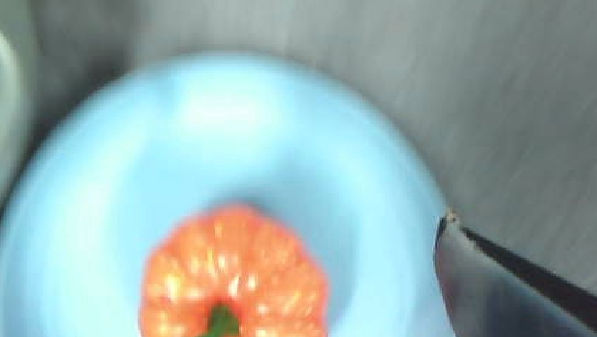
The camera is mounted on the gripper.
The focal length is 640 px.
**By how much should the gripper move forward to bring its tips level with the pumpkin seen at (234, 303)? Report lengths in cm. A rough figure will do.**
8

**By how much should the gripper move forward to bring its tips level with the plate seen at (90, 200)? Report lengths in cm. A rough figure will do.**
16

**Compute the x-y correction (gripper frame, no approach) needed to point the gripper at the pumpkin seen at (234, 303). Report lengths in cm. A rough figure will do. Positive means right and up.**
[1, -8]

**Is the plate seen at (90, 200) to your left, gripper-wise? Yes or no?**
Yes.

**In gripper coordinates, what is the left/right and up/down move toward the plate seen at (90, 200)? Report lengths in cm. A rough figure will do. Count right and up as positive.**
[-6, -8]

